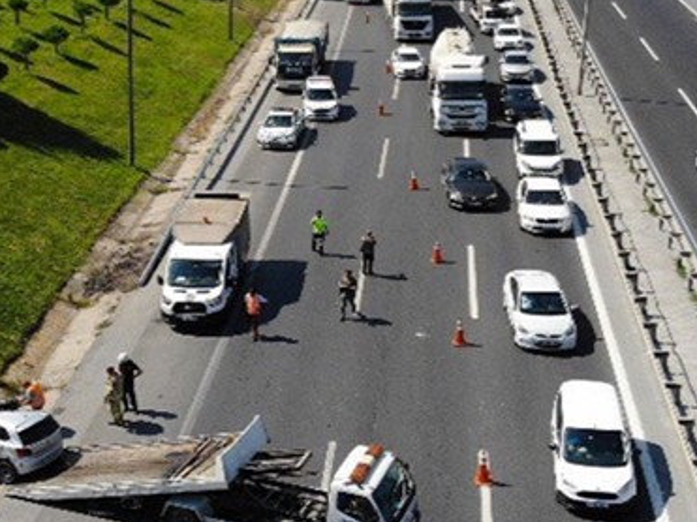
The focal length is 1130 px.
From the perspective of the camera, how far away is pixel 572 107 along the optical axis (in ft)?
198

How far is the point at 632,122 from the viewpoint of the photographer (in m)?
59.2

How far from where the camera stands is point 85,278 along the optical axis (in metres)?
41.3

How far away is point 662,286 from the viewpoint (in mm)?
39650

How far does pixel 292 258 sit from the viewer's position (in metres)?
42.5

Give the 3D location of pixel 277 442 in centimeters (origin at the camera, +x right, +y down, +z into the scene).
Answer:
(-189, 480, 2994)

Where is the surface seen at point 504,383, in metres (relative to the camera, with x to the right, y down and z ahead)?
(4.55, 3.59, 33.10)

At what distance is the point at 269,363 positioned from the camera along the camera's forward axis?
113ft

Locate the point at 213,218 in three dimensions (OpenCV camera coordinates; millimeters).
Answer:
(-4716, -1473, 39365)

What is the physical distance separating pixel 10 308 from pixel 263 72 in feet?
116

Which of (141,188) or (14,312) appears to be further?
(141,188)

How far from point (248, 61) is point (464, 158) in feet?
81.5

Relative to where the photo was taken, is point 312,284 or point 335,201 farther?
point 335,201

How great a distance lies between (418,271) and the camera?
1624 inches

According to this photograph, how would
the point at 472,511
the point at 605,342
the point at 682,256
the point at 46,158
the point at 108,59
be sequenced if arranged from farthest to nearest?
the point at 108,59
the point at 46,158
the point at 682,256
the point at 605,342
the point at 472,511

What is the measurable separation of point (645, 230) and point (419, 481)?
20624mm

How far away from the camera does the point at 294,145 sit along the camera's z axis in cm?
5556

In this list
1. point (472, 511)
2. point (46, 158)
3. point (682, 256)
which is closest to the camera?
point (472, 511)

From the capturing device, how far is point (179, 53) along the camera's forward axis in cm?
7052

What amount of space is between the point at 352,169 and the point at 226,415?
23.2 m

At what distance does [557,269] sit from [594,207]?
7.16m

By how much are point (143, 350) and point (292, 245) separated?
9796 millimetres

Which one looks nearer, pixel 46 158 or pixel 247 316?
pixel 247 316
